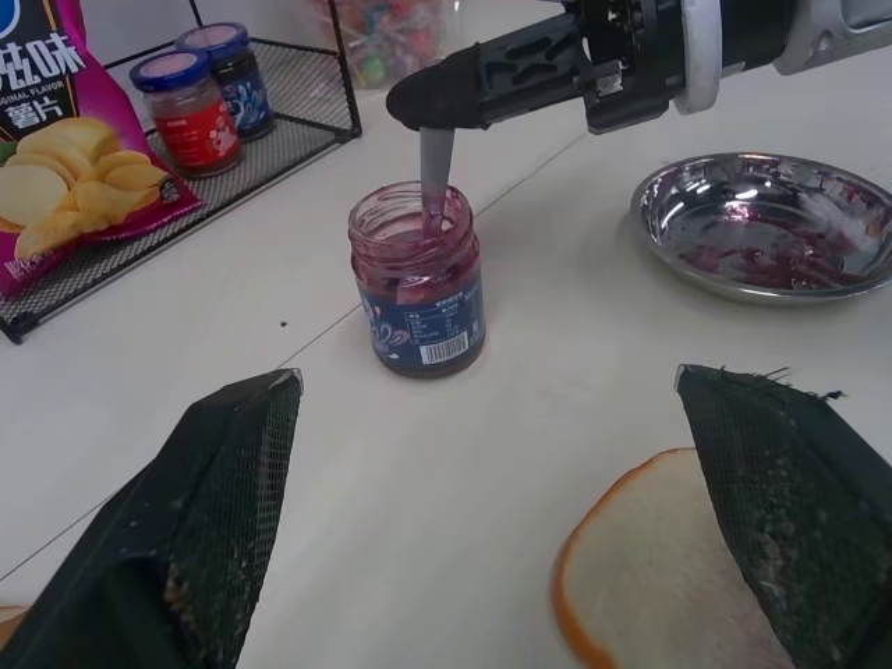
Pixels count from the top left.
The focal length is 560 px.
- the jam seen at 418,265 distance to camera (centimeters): 22.4
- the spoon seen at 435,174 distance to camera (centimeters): 23.4
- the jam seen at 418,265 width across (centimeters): 5.3
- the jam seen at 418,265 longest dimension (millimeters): 90
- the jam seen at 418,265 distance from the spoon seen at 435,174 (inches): 1.6
